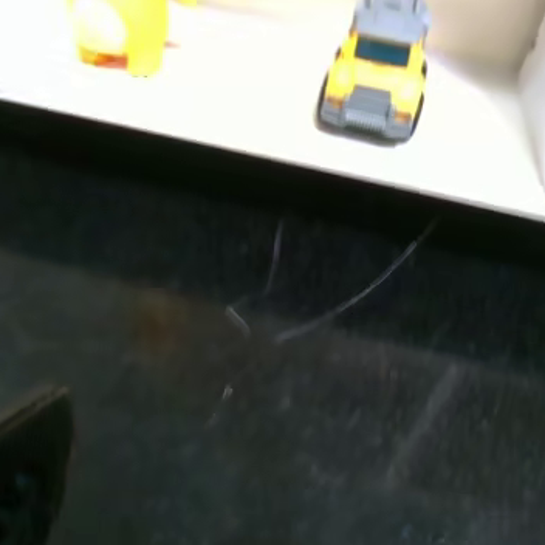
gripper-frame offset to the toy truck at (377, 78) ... right 4cm, up 4cm and forward 24cm
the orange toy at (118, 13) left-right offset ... left 12cm
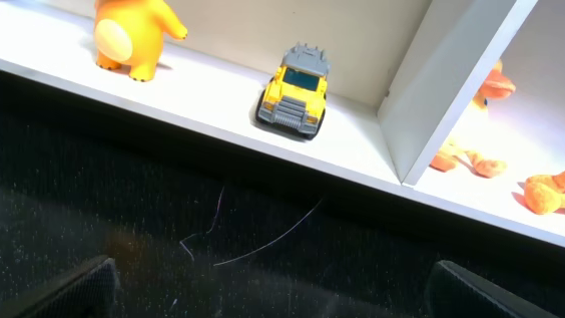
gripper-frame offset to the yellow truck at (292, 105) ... right 2cm, up 0cm and forward 22cm
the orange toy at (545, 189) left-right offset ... right 27cm
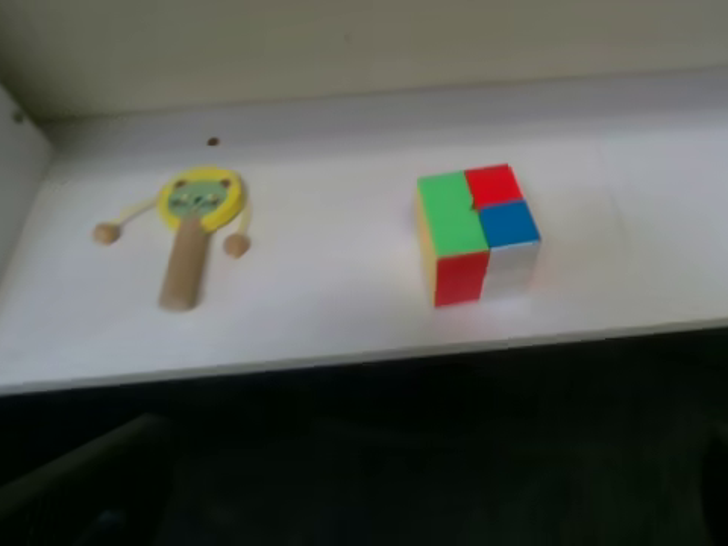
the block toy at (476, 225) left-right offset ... right 3cm
